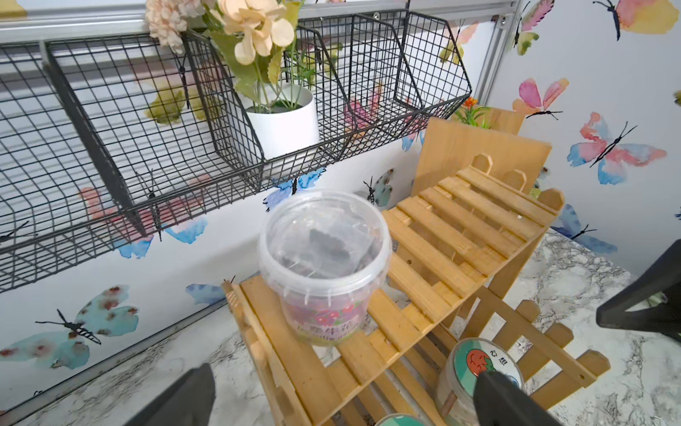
What margin of depth does pixel (172, 259) have over the cup located at (324, 267) (meters)?
0.30m
Find the distance between pixel (631, 377) and the camera. (Unit: meters)
0.43m
From the camera, how far is pixel (392, 313) (meters)?
0.19m
Checking: how far is pixel (60, 221) from the cup located at (324, 267) (meters)?
0.36m
What depth does the camera see pixel (60, 221) at (meters)?
0.32m
Where along the depth axis is pixel (260, 166), counting from the camera (meters)?
0.25m
I'd like to know the distance between pixel (260, 166) and pixel (460, 384). (Unit: meters)
0.31m
